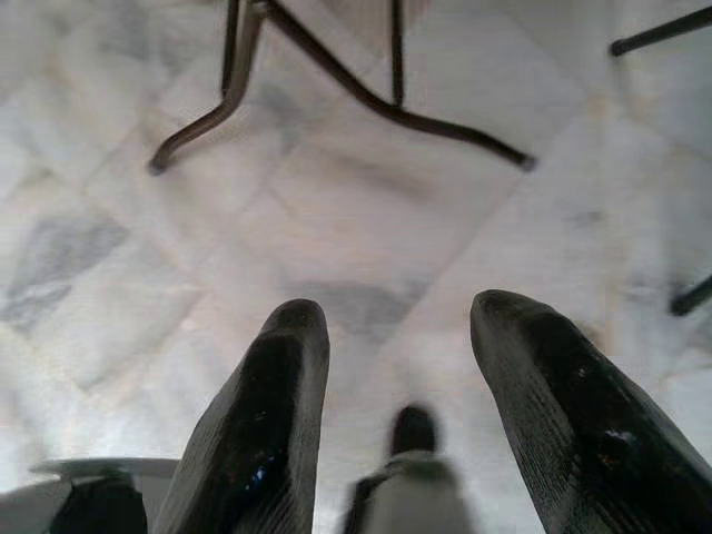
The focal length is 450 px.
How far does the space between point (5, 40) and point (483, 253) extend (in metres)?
1.04

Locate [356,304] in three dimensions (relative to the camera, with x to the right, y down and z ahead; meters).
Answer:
(-0.002, 0.062, 0.688)

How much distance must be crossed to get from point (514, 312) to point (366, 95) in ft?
1.72

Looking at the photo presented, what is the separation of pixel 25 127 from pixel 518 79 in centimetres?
94.1

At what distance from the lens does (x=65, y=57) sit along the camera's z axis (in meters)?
0.89

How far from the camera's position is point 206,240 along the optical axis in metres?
0.76

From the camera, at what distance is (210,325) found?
716 millimetres

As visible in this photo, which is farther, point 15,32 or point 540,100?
point 15,32

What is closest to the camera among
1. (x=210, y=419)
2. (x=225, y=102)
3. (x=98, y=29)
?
(x=210, y=419)

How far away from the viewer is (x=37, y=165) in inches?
33.58

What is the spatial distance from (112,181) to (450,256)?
623 millimetres

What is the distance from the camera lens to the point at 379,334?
0.67m

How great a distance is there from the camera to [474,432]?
0.62 metres

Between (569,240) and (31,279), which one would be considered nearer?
(569,240)

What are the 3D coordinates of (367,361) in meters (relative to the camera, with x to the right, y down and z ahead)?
(0.015, 0.143, 0.663)

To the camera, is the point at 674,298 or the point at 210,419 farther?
the point at 674,298

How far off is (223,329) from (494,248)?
0.44 meters

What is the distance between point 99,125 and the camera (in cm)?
85.0

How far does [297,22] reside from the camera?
456 millimetres

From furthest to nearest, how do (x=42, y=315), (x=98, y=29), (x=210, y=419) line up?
(x=98, y=29) → (x=42, y=315) → (x=210, y=419)

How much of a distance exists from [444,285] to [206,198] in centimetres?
43.6

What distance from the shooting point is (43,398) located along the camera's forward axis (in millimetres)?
727

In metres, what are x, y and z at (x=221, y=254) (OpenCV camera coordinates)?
(-0.226, -0.015, 0.749)
